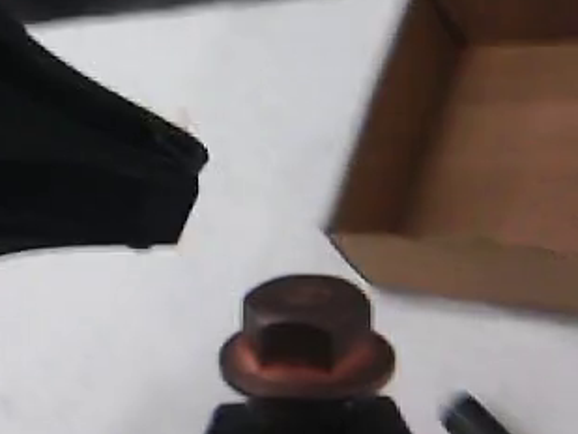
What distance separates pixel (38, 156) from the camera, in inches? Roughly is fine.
10 in or so.

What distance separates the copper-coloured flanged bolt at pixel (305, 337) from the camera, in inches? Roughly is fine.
4 in or so.

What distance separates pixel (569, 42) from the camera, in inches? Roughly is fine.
18 in or so.

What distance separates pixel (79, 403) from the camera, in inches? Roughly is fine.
19 in or so.

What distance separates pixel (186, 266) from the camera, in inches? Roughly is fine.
20 in or so.

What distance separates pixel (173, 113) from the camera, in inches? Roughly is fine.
23 in or so.

